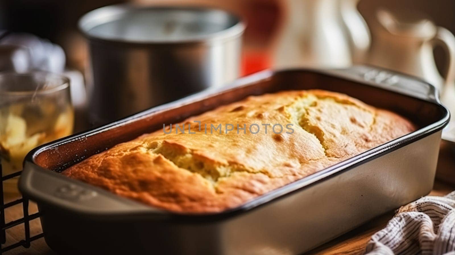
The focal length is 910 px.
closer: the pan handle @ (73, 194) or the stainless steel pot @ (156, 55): The pan handle
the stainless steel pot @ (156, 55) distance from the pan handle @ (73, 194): 27.7 centimeters
